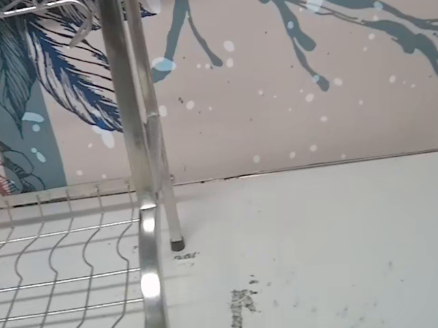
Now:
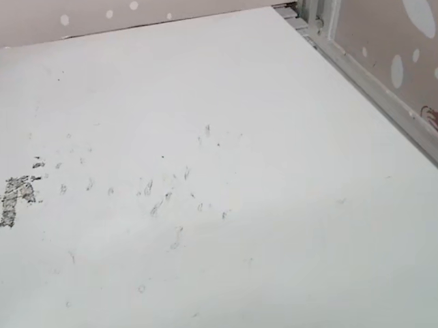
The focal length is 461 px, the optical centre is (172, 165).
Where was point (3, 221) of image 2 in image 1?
[234, 324]
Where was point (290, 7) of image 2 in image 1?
out of view
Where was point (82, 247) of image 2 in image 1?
out of view
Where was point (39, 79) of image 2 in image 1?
[244, 209]
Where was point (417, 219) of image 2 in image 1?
out of view
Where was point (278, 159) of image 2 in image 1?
out of view
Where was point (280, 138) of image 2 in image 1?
out of view
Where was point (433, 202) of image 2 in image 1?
out of view
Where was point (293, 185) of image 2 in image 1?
out of view
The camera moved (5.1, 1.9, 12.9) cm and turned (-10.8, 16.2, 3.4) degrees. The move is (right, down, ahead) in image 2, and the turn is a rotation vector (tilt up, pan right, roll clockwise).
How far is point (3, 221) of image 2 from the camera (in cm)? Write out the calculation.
Same point in image 1: (234, 324)
Lens distortion: small, but non-square pixels can throw off triangulation
Depth by eye ≈ 29.7 cm
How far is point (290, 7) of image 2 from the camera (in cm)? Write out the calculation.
Same point in image 1: out of view, so can't triangulate
Depth by eye ≈ 56.8 cm
